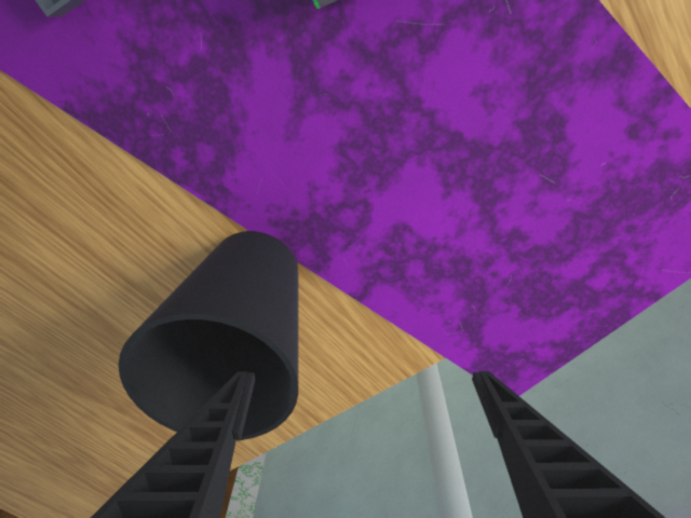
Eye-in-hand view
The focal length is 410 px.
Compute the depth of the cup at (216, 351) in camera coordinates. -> About 0.262m
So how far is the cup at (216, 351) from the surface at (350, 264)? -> About 0.105m
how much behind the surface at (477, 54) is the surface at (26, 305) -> About 0.094m
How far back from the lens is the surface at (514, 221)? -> About 0.270m
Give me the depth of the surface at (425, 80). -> About 0.228m
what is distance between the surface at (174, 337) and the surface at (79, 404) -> About 0.209m
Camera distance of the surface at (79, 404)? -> About 0.371m
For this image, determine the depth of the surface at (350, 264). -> About 0.289m
